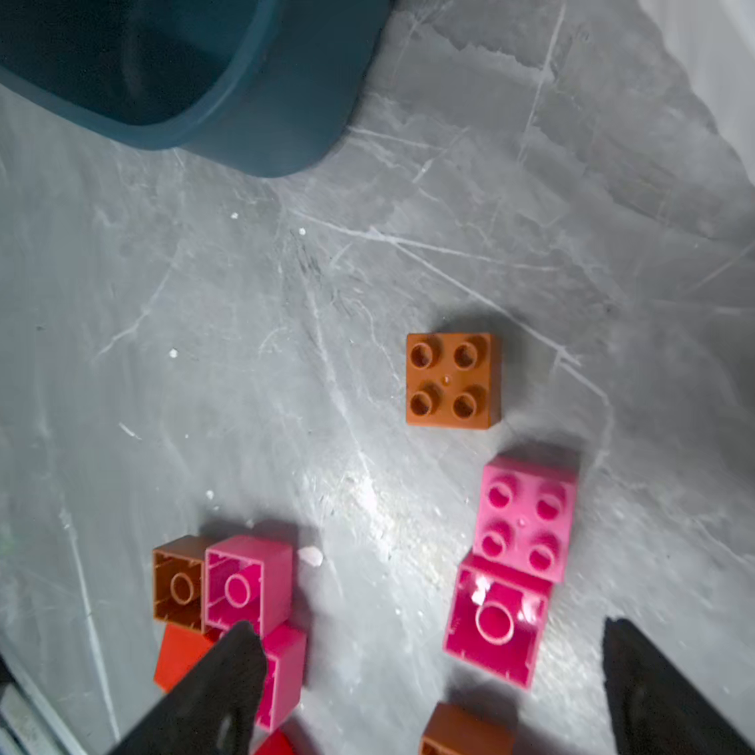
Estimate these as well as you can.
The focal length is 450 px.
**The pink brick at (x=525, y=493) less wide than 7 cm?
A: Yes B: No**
A

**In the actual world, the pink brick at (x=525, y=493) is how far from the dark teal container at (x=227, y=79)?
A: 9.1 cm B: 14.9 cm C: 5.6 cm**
B

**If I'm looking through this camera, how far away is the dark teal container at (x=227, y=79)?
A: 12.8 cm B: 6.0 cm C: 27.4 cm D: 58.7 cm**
A

